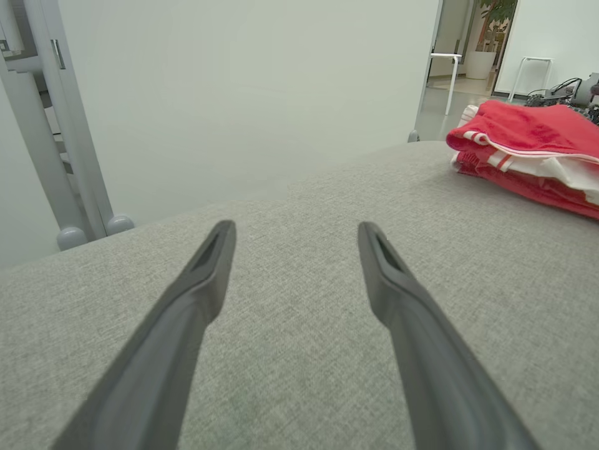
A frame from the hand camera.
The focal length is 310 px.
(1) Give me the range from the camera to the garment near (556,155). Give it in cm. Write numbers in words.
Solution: Twenty-five centimetres.
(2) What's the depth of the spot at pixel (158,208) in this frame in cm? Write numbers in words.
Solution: Fifty-four centimetres.
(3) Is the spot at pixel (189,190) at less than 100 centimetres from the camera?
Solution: Yes.
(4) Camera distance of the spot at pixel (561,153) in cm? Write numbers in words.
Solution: Twenty-five centimetres.
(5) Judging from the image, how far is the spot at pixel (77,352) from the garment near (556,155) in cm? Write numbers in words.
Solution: Thirty-five centimetres.
